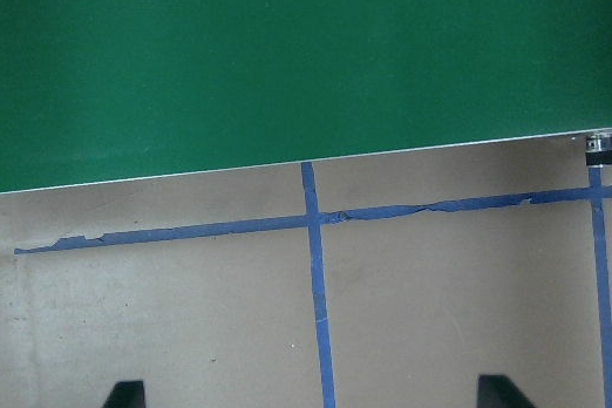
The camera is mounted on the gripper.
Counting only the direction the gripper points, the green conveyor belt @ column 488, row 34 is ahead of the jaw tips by 24cm.
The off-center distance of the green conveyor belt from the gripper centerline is 14cm to the right.
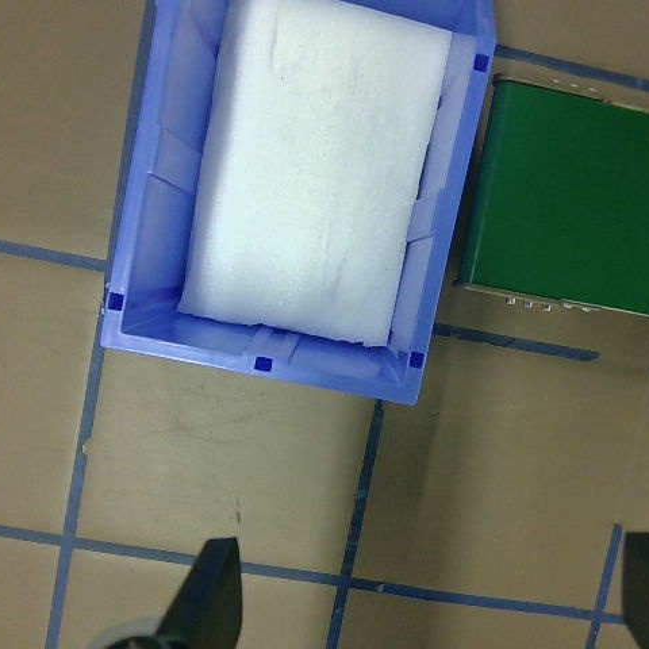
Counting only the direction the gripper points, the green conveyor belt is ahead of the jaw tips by 33cm.
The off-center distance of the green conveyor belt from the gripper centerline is 16cm to the right.
